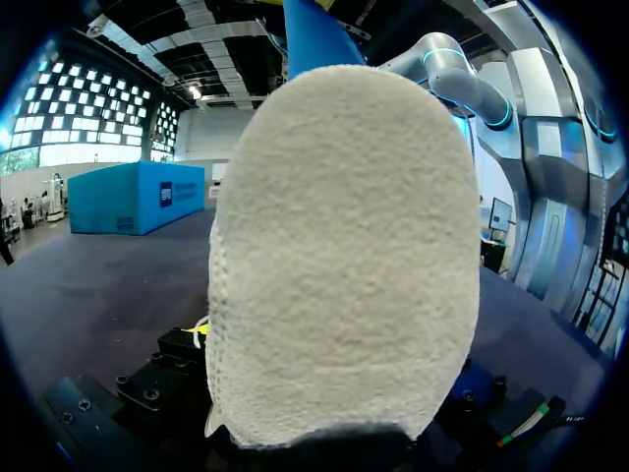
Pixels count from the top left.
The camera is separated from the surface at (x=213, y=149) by five hundred ninety-five centimetres.
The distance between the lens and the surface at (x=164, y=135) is four hundred ninety-eight centimetres.
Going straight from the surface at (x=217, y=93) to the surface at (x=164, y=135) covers two hundred twenty-six centimetres.
